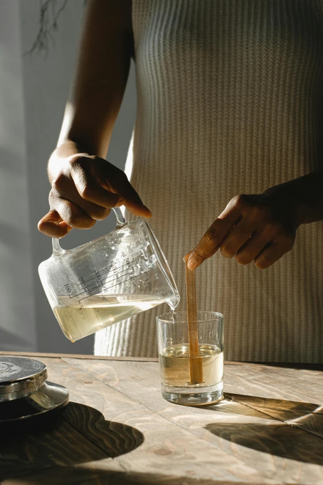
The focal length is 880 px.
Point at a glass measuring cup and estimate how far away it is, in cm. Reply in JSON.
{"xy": [107, 278], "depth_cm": 79.4}
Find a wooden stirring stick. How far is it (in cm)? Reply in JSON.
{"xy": [192, 329], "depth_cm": 78.7}
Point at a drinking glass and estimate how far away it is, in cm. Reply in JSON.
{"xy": [183, 361], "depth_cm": 78.4}
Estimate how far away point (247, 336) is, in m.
1.06
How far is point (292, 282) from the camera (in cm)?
106.0
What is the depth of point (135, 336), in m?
1.07
